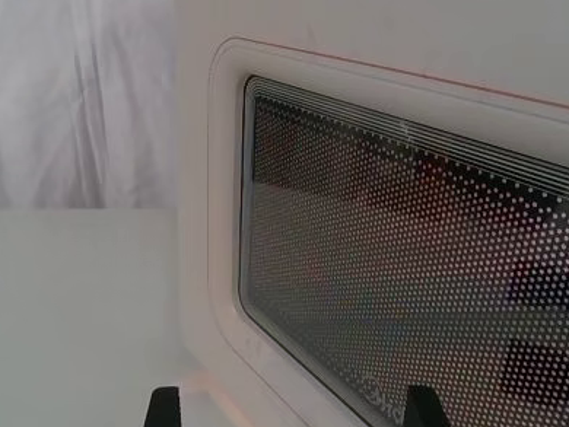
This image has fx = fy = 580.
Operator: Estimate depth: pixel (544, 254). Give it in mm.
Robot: 166
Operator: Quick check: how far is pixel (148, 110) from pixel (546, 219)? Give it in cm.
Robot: 56.6
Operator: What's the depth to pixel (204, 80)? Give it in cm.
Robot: 28.1
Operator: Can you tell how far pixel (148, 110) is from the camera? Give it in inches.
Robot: 26.2
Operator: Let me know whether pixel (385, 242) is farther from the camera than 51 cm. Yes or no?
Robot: No.
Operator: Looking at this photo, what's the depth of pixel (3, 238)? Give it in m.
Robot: 0.550
